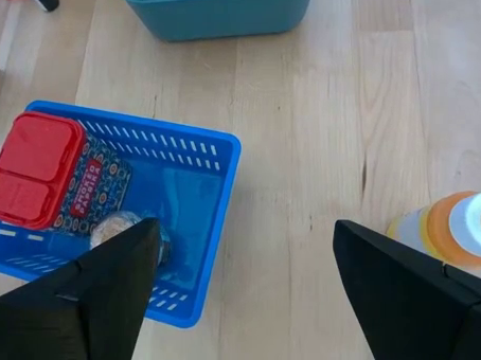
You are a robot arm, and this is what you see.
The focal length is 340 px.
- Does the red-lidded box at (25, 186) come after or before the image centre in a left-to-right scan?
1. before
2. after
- 1.
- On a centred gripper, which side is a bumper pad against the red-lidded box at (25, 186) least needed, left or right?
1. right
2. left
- 1.
